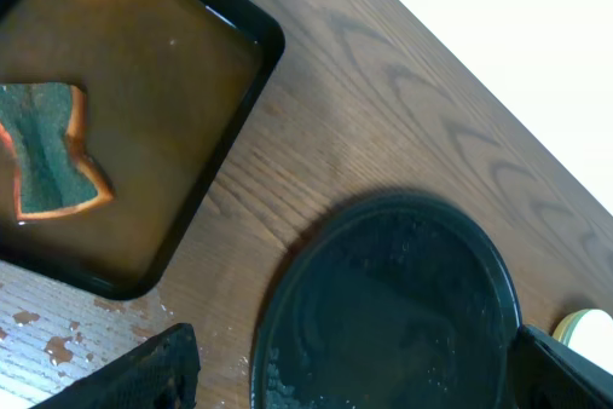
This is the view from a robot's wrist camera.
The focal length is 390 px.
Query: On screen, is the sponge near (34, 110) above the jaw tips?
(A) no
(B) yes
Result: (B)
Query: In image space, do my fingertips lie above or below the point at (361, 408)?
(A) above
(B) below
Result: (A)
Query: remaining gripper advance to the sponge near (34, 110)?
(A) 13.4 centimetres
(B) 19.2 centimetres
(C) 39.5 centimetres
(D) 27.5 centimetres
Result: (B)
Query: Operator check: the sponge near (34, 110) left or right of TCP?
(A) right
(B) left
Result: (B)
